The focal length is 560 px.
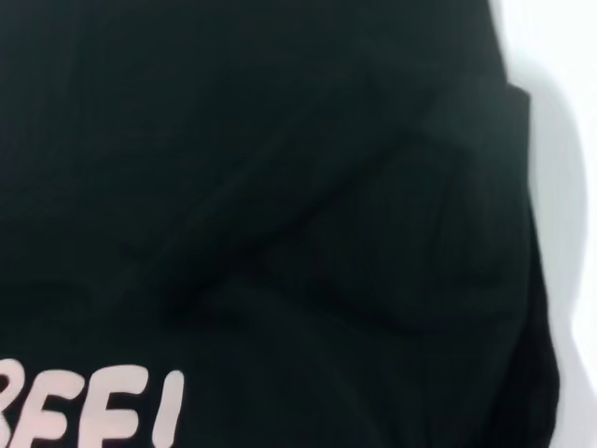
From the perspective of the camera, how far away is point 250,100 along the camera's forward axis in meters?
0.315

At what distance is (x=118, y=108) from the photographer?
328 millimetres

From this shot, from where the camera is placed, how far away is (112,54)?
332 millimetres

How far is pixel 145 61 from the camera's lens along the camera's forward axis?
328 millimetres

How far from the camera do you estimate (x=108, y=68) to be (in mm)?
333
